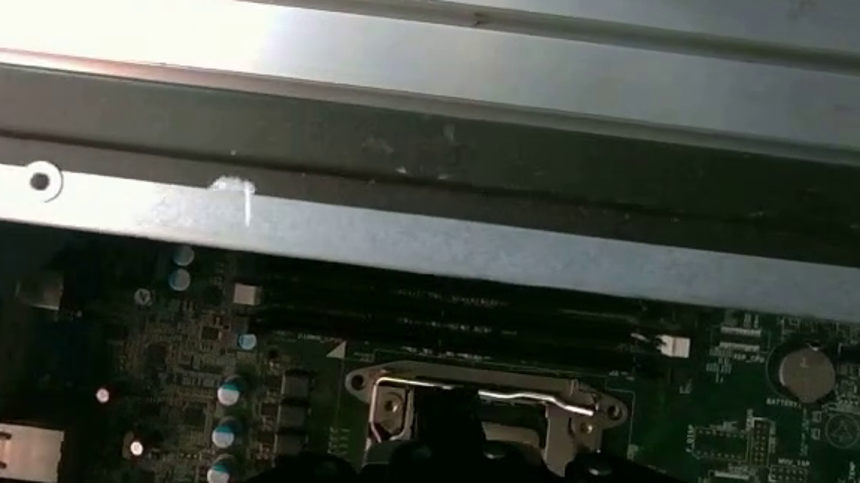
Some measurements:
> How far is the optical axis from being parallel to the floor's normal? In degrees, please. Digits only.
4
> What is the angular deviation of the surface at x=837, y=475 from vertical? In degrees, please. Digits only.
88
